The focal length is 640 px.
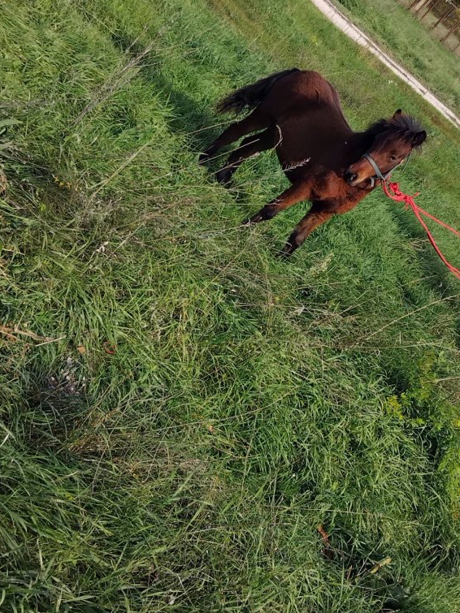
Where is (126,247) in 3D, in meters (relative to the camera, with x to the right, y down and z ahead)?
(-0.65, -0.38, 4.09)

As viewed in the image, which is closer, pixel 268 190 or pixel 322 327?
pixel 322 327

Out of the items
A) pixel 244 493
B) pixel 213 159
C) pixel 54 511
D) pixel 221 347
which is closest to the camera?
pixel 54 511

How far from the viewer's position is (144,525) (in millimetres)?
2973

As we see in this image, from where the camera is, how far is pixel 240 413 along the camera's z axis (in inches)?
156

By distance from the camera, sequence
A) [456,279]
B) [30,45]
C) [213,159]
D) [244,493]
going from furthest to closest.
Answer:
[456,279], [213,159], [30,45], [244,493]

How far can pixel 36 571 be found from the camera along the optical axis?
2.52 m

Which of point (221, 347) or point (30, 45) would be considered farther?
point (30, 45)

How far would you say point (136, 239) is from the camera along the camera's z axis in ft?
13.5

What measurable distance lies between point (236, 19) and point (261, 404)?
825cm

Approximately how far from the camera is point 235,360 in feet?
13.8

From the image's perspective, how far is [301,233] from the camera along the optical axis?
5.53 m

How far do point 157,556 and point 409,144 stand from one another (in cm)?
337

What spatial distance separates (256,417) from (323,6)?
51.4 ft

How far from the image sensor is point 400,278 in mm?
6933

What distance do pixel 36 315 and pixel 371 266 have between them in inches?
155

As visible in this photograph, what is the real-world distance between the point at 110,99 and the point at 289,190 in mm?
1675

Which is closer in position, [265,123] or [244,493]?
[244,493]

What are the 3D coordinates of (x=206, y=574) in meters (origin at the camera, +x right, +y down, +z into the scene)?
(-0.10, 1.21, 3.00)

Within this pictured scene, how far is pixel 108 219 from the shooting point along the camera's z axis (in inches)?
160

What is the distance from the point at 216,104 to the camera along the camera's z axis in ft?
21.9

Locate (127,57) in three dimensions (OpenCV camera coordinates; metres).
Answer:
(-0.98, -2.37, 6.00)

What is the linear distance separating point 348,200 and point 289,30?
764cm
